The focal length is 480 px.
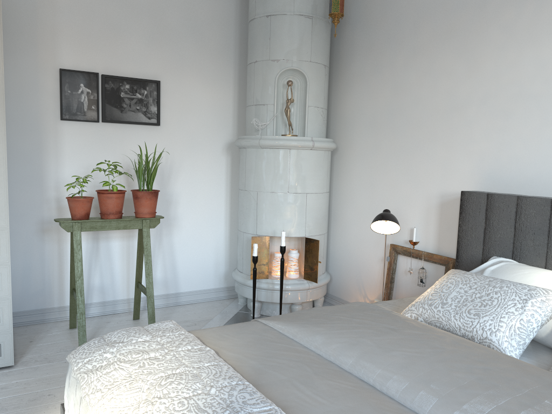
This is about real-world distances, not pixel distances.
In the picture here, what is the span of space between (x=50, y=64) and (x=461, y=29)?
262 cm

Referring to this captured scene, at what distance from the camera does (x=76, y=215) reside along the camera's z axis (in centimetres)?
292

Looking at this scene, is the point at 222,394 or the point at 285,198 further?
the point at 285,198

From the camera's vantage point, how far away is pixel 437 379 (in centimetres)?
130

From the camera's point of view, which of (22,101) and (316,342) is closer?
(316,342)

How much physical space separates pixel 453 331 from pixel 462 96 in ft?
5.10

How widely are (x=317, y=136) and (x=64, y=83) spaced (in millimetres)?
1783

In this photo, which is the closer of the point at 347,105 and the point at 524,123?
the point at 524,123

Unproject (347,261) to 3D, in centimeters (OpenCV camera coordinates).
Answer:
(56, 36, 375)

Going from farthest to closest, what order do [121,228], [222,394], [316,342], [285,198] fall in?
[285,198], [121,228], [316,342], [222,394]

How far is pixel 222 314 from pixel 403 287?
1348 millimetres

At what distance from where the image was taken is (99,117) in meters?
3.40

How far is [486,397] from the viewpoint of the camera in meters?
1.21

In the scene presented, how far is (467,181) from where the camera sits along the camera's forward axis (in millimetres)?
2779

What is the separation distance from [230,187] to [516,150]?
7.24 ft

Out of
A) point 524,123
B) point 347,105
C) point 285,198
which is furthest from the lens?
point 347,105

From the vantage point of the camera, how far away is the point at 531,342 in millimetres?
1811

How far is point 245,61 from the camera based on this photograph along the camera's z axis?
3.91 metres

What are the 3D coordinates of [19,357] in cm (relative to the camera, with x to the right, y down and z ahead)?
(-149, 82, 277)

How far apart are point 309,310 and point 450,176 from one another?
55.4 inches

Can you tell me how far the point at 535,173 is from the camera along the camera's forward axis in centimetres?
243

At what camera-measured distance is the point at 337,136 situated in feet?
12.5

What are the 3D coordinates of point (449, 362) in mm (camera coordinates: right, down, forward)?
(505, 428, 1394)
